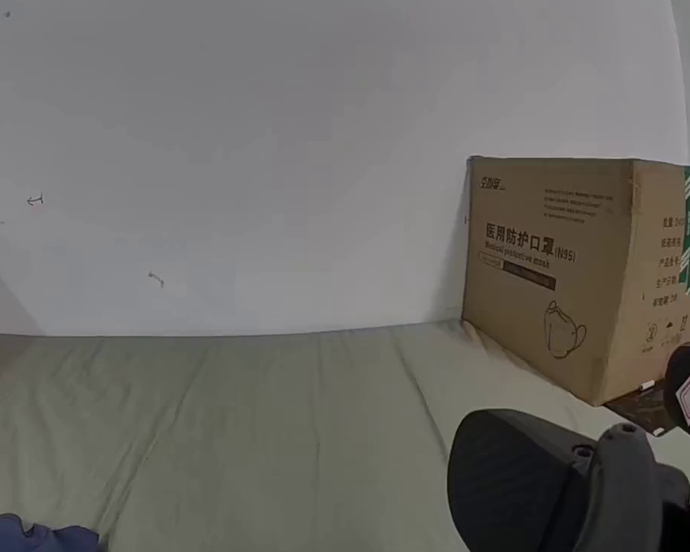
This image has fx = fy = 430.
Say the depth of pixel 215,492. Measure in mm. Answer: ~565 millimetres
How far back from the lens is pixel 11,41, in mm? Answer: ~773 millimetres
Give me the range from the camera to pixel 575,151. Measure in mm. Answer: ~1413 millimetres
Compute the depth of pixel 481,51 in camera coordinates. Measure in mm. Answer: ~1207 millimetres
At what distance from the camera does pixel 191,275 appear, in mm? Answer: ~1099 millimetres
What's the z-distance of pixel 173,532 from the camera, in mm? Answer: ~473 millimetres
